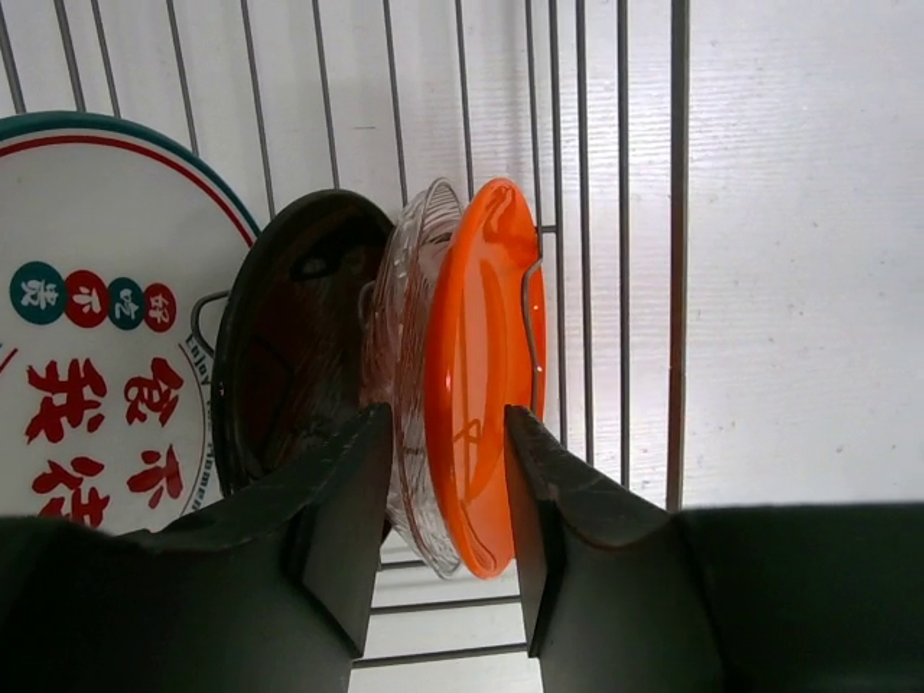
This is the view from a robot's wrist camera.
How far do the fingertips need to slide left or right to match up with the bright orange plate at pixel (480,367) in millimeters? Format: JSON Use signs: + is right. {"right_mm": 11}
Depth to the bright orange plate at pixel (480,367), please. [millimeters] Format: JSON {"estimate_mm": 195}
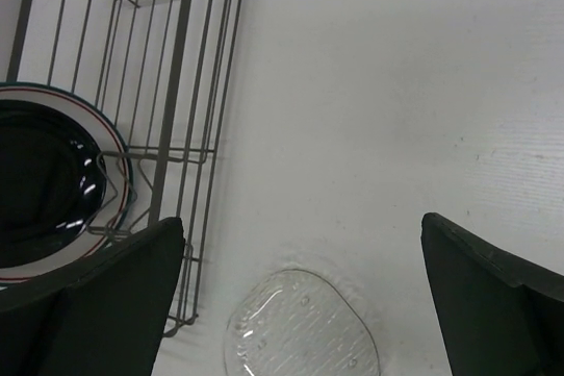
How far do the fingertips need to slide left or right to match up with the black plate at pixel (45,182) in millimeters? Format: JSON Count right as positive. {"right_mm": -275}
Depth to the black plate at pixel (45,182), please. [millimeters] Format: JSON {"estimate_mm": 423}
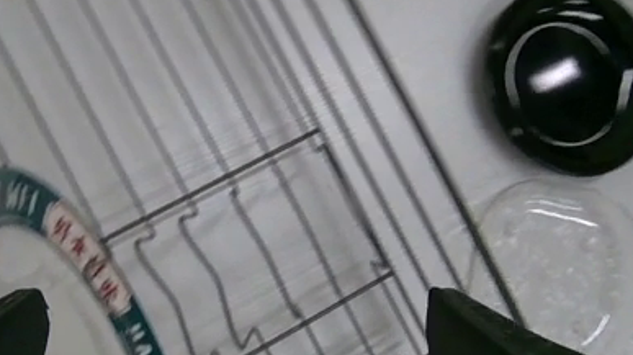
How far do the fingertips need to slide left or right to match up with the dish rack at pixel (118,15) in millimeters? Format: JSON Use signs: + is right. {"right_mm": -87}
Depth to the dish rack at pixel (118,15), please. [millimeters] Format: JSON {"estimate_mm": 435}
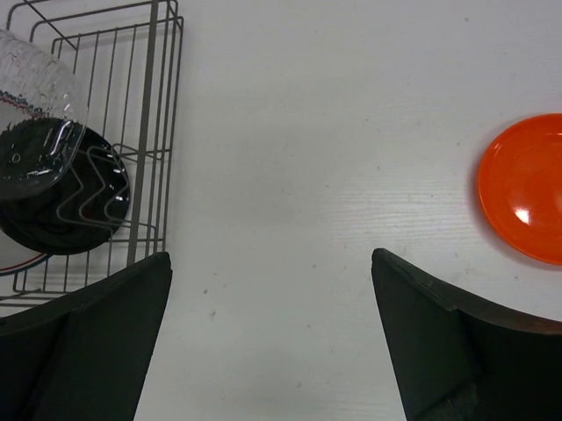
How far do the fingertips need to slide left or right to match up with the bright orange plate at pixel (520,173) in millimeters? Format: JSON Positive means right. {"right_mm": 244}
Depth to the black plate at pixel (30,219), please. [millimeters] Format: JSON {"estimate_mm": 341}
